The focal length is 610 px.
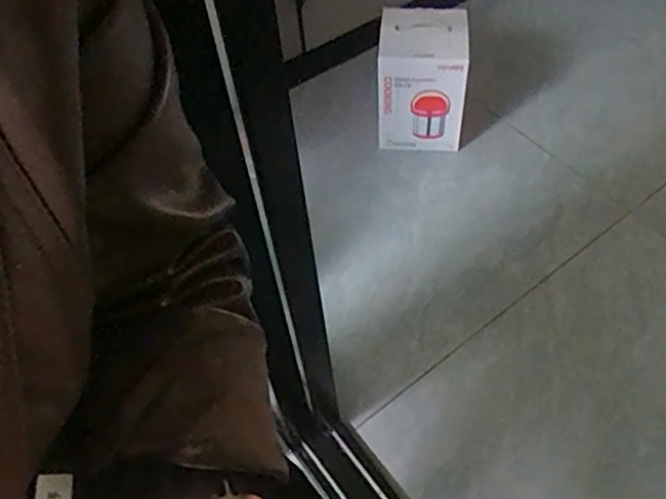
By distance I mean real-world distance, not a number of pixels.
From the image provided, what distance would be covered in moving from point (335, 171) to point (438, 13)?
38.7cm

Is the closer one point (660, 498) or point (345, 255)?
point (660, 498)

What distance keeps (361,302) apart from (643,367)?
50.5cm

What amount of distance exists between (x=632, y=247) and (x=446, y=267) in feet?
1.20

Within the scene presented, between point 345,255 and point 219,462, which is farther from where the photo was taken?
point 345,255

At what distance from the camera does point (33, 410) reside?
0.20 metres

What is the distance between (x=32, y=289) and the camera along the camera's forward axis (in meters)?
0.18

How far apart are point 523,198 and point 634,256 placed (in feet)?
0.81

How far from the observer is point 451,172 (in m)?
1.32

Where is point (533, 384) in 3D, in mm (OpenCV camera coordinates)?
(339, 228, 1026)

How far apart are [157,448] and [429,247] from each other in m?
1.01

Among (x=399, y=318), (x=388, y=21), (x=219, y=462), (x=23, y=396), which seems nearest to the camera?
(x=23, y=396)

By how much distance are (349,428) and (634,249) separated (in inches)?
25.74

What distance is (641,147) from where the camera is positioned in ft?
4.39

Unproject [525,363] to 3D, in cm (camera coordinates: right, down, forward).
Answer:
(33.2, 19.6, 104.7)

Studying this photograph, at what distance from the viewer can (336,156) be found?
4.311 feet

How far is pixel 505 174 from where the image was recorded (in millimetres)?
1305

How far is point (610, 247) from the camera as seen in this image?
116.8 centimetres

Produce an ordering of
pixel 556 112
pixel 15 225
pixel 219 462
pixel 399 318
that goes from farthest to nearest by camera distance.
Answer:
1. pixel 556 112
2. pixel 399 318
3. pixel 219 462
4. pixel 15 225

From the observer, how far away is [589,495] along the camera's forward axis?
917 mm

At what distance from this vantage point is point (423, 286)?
116.6 cm

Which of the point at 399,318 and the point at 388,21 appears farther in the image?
the point at 388,21

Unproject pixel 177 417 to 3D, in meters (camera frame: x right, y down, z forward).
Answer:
(-0.062, 0.067, 0.252)
